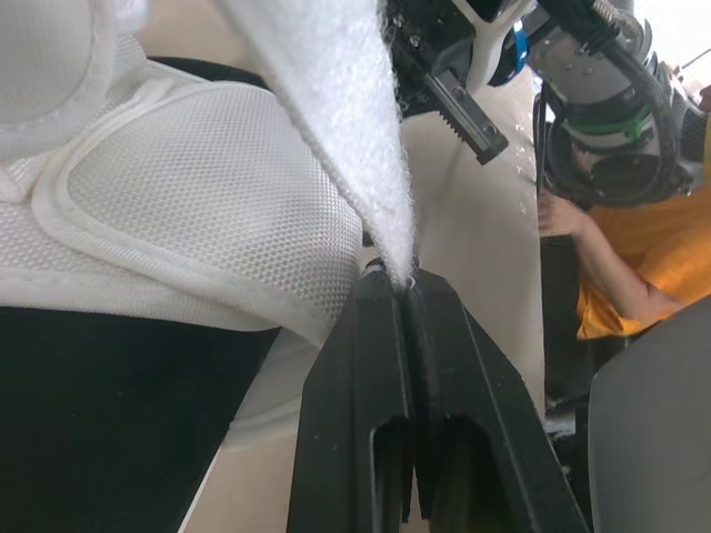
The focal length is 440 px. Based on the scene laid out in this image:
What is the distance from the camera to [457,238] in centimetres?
27.7

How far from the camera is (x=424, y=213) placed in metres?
0.267

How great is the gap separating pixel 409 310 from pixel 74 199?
0.074m

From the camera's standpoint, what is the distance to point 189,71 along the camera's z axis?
0.531 feet

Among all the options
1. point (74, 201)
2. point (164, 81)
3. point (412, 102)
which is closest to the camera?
point (74, 201)

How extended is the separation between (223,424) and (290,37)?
0.101 m

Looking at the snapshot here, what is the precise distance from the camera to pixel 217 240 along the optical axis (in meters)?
0.091

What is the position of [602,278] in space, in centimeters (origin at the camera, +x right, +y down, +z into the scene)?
(50.0, 2.2, 90.0)

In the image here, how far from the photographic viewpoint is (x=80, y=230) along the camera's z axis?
0.088 m

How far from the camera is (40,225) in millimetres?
89

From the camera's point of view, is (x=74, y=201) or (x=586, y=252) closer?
(x=74, y=201)

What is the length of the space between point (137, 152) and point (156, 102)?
26 millimetres

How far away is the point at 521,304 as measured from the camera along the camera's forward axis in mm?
290

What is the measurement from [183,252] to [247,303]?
0.017 metres

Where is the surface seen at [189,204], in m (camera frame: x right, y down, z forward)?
(-0.037, -0.014, 0.096)

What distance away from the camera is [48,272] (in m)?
0.085

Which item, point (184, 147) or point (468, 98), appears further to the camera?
point (468, 98)
